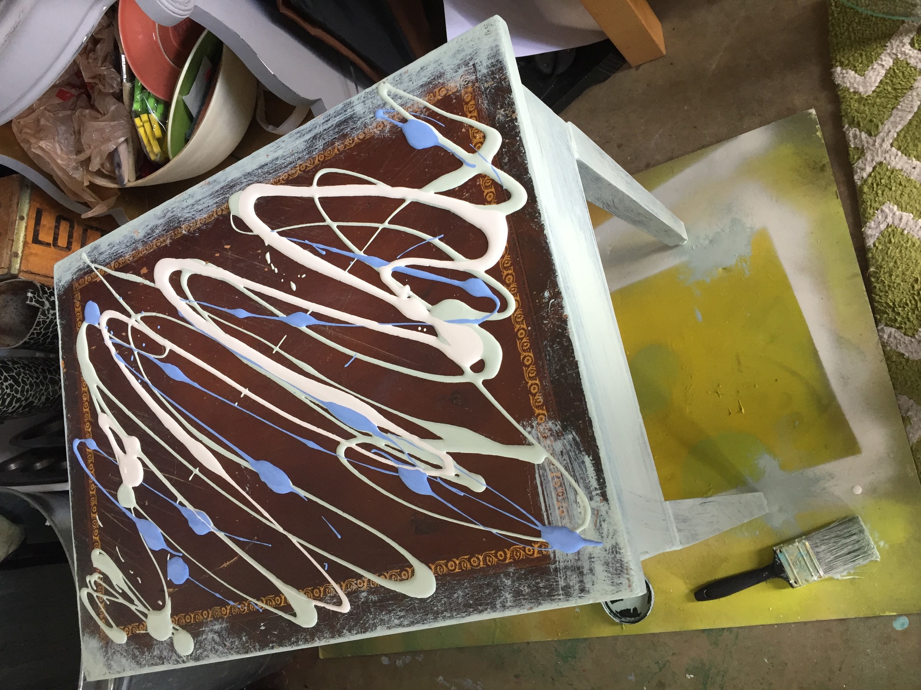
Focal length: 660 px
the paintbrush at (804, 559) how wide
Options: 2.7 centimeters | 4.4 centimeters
4.4 centimeters

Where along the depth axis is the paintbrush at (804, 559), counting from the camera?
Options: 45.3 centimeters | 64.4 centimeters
64.4 centimeters

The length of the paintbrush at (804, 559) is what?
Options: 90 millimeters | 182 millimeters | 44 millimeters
182 millimeters

